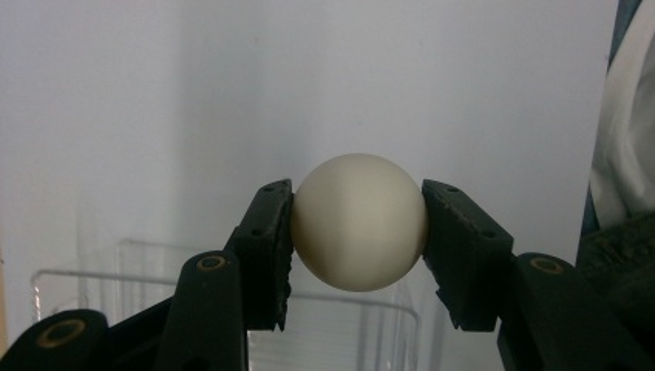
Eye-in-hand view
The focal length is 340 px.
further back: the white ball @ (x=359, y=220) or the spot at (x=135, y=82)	The spot at (x=135, y=82)
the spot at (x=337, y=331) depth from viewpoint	29 cm
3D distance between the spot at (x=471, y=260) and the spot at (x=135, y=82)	31 cm
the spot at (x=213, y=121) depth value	28 cm
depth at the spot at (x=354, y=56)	26 cm
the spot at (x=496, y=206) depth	26 cm
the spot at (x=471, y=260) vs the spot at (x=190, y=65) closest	The spot at (x=471, y=260)
